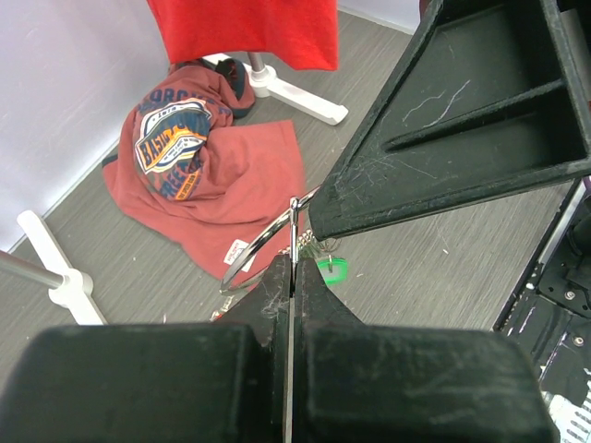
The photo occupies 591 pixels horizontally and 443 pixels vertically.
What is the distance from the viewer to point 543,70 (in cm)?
9.9

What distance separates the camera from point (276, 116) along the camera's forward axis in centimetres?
65.2

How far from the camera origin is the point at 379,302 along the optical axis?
0.492m

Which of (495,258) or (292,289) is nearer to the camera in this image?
(292,289)

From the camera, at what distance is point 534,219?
1.645 ft

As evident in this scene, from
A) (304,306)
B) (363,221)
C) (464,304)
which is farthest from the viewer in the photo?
(464,304)

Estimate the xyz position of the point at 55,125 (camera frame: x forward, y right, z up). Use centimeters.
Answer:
(61.4, -41.1, 16.6)

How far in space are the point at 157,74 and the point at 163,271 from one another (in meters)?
0.408

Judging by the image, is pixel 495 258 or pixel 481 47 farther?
pixel 495 258

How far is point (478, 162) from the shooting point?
0.354 ft

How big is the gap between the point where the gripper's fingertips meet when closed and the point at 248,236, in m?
0.408

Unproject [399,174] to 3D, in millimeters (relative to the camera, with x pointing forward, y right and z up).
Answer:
(114, 33, 15)

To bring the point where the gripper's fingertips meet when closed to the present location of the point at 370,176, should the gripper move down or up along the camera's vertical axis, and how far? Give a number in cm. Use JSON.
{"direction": "up", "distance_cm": 3.2}

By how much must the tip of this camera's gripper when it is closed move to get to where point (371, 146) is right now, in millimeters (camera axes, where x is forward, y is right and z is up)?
(-33, 27, 42)

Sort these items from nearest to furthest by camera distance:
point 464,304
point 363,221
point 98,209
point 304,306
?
point 304,306
point 363,221
point 464,304
point 98,209

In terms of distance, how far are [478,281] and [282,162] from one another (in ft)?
1.088

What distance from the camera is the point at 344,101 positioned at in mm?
642

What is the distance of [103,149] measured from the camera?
0.691 meters

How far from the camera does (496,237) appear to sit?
1.642ft

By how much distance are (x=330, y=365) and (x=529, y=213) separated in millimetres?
575

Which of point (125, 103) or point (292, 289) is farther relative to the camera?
point (125, 103)

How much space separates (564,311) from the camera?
44.6cm

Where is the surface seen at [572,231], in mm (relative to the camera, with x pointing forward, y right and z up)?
(470, 364, -11)

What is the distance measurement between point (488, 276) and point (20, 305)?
71.9cm

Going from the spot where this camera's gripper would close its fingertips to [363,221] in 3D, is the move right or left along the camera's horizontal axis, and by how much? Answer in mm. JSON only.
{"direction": "right", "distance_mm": 24}

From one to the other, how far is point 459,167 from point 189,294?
498 millimetres

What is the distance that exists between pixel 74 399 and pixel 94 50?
722 millimetres
